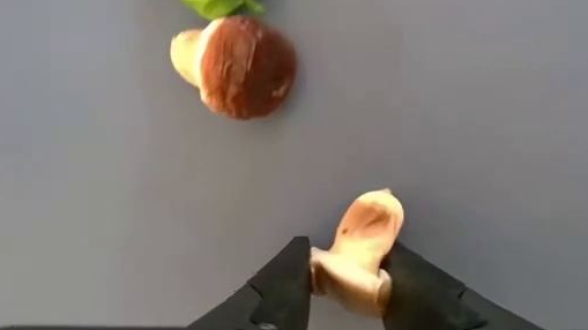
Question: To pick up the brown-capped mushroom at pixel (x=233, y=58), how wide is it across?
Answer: 25 mm.

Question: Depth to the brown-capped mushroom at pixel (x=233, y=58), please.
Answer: 89 mm.

